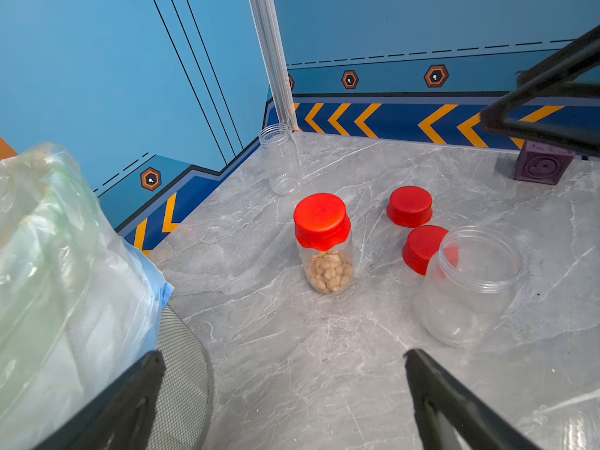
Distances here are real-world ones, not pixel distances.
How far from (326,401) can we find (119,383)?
28.0cm

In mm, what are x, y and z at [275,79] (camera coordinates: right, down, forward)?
(-76, -400, 727)

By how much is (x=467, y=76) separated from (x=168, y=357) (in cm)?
68.7

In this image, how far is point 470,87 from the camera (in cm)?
54.0

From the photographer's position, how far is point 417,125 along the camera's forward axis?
2.105 ft

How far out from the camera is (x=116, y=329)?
6.81 inches

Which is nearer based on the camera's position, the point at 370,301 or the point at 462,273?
the point at 462,273

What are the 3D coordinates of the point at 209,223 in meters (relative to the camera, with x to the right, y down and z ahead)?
(-0.202, -0.004, 0.548)

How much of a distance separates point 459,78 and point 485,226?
31.7 centimetres

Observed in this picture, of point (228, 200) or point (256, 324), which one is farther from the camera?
point (228, 200)

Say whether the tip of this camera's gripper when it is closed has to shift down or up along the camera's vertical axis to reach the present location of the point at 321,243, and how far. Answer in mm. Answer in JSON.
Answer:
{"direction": "up", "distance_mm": 29}

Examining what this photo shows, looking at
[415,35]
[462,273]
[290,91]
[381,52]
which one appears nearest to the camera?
[462,273]

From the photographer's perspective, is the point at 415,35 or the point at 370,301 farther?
the point at 415,35

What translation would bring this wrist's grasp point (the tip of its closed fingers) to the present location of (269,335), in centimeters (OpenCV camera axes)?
(-4.0, 9.8, 26.2)

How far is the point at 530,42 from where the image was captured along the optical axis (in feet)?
1.495

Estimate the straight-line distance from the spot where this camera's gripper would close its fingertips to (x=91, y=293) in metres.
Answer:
0.146

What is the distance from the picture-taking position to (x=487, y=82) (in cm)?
51.9

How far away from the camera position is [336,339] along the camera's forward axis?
1.113ft

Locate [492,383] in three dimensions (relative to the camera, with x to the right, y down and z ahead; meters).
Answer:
(0.204, 0.158, 0.282)

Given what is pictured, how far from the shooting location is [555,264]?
0.353 metres

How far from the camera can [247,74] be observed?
0.661 metres

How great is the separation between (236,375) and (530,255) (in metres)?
0.429

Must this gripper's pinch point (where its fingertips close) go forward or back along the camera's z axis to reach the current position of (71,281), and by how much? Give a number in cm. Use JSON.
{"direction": "forward", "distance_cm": 3.7}

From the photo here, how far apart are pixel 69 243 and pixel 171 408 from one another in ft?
0.631

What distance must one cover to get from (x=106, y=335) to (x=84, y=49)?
17.63 inches

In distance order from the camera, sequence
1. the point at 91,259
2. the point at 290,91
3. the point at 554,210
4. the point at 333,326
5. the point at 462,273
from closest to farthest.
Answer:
the point at 91,259
the point at 462,273
the point at 333,326
the point at 554,210
the point at 290,91

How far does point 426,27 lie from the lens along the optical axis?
51.0 cm
